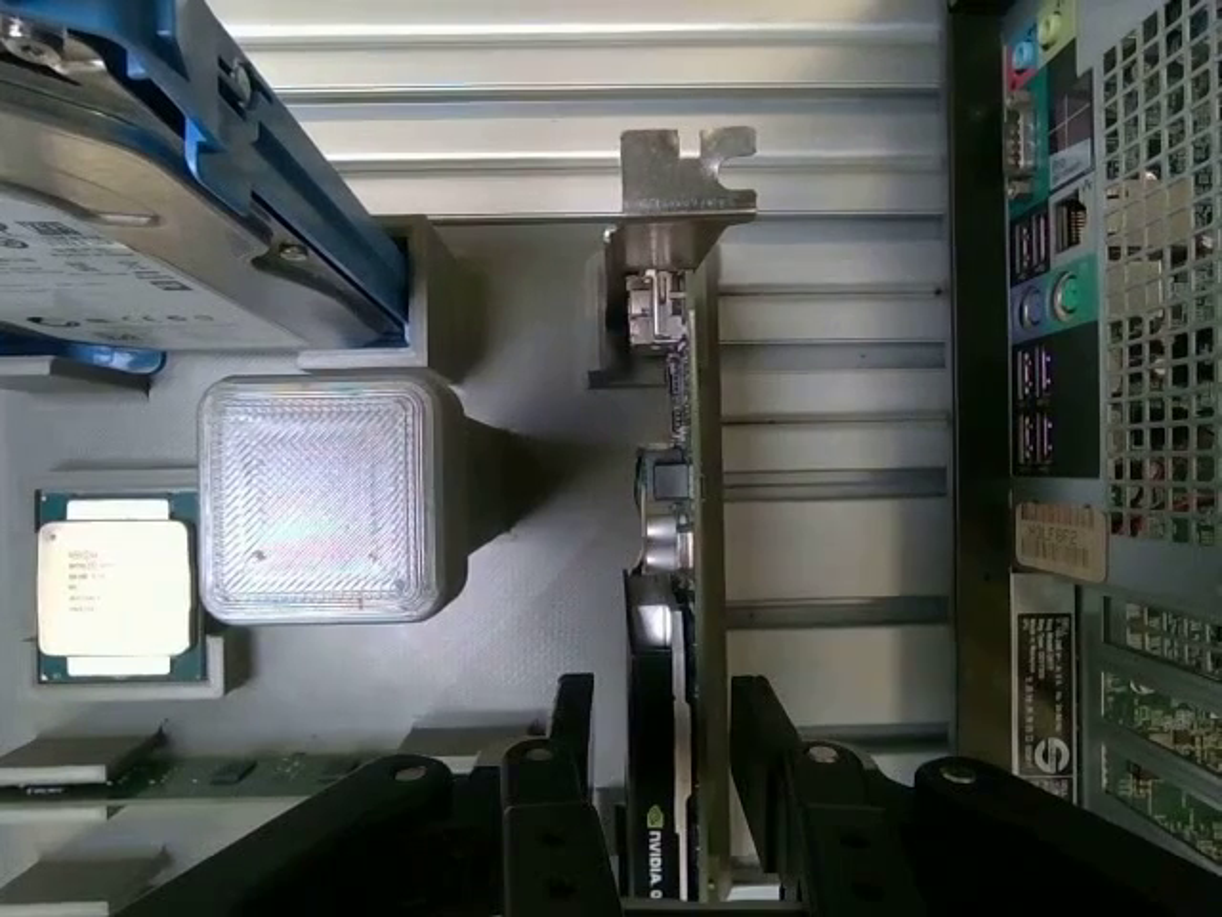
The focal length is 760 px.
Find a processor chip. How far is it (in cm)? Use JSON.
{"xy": [111, 577], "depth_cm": 20.6}
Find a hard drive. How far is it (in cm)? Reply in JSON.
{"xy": [176, 218], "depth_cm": 11.5}
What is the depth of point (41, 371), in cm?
18.4
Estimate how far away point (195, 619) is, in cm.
20.9
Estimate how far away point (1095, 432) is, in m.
0.175
